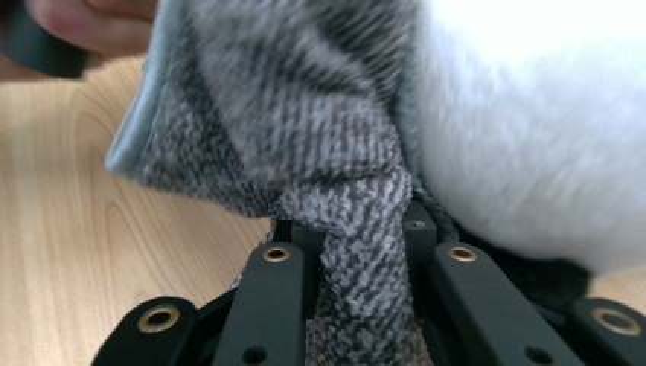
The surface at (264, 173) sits 3.1 inches from the camera.
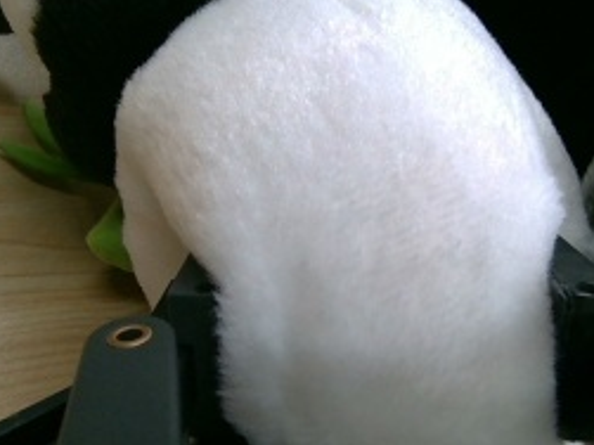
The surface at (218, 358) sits 3.2 inches from the camera.
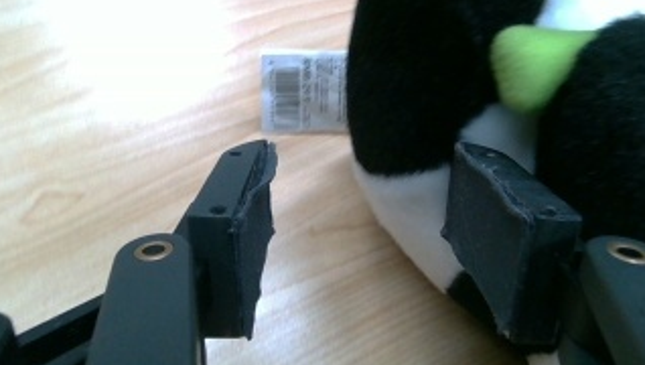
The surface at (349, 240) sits 6.8 inches from the camera.
